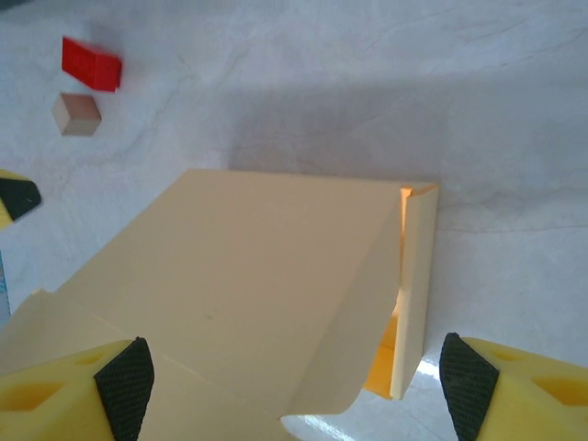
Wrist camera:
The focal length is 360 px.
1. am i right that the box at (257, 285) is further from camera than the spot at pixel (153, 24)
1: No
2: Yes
1
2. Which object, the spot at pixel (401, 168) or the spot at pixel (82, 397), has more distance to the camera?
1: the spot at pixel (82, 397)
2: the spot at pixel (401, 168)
2
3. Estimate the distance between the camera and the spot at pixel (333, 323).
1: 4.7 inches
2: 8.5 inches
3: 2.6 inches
1
